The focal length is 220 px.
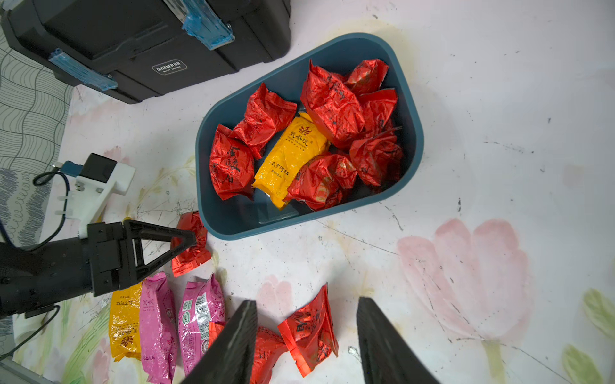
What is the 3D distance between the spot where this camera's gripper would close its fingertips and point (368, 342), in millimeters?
28

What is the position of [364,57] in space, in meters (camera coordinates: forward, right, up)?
(0.230, 0.064, 0.130)

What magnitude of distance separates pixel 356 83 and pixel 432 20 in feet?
0.46

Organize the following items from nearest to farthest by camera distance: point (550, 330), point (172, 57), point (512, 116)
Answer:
point (550, 330), point (512, 116), point (172, 57)

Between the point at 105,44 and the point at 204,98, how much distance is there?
5.44 inches

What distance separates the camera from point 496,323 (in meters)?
0.19

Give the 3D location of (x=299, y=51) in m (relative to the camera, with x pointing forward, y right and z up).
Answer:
(0.324, -0.007, 0.192)

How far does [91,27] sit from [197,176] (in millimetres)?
237

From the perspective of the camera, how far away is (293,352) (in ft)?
0.77

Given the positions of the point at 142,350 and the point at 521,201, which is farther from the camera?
the point at 142,350

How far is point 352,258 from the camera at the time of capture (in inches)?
9.50

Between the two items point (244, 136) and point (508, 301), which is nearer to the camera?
point (508, 301)

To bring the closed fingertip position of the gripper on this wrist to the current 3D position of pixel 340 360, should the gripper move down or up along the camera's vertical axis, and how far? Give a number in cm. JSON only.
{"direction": "down", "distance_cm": 12.0}

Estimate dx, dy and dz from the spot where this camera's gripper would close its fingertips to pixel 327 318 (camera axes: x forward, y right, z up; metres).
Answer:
(0.102, 0.020, -0.061)

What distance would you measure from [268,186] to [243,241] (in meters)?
0.09

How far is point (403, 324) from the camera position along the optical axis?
21.2 centimetres

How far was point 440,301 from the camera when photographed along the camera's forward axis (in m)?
0.20

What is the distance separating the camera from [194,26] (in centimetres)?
25.3

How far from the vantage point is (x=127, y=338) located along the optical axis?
0.32 metres

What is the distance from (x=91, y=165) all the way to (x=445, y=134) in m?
0.40

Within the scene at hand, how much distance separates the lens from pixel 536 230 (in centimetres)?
18.8

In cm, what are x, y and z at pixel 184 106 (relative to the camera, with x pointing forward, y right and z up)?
(40.3, -22.4, 14.3)

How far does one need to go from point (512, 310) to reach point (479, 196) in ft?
0.31

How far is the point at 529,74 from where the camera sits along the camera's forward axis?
21.0cm

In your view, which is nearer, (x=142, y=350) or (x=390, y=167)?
(x=390, y=167)

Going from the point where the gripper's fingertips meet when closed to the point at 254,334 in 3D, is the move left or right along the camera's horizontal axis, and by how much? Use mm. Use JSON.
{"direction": "left", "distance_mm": 22}

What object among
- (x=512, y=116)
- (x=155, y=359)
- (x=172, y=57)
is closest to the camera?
(x=512, y=116)
